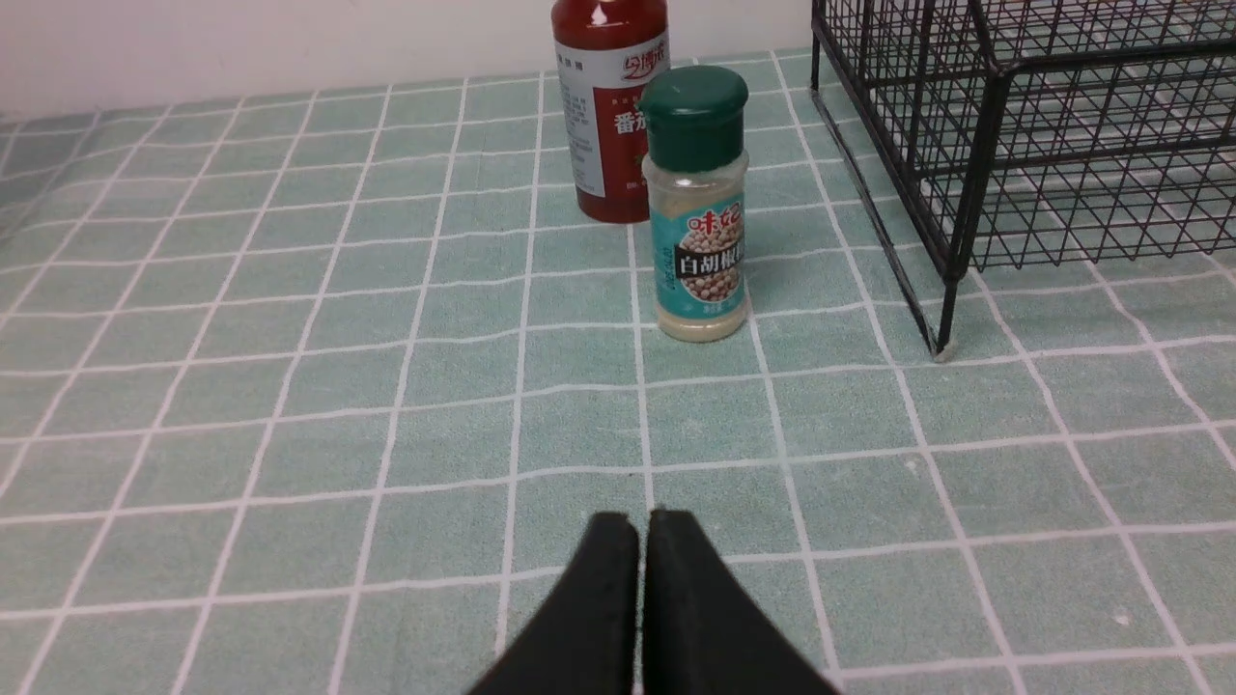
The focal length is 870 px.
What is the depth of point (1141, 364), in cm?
33.1
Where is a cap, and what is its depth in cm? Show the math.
Pixel: (692, 102)
Edge pixels: (645, 119), (742, 119)
Size in the image = 742 − 645 = 97 px
Real size ≈ 3.3 cm
Distance from the camera = focal length × real size / size in the image = 870 × 3.3 / 97 = 29.6 cm
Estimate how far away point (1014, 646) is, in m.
0.25
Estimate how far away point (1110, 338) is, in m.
0.34
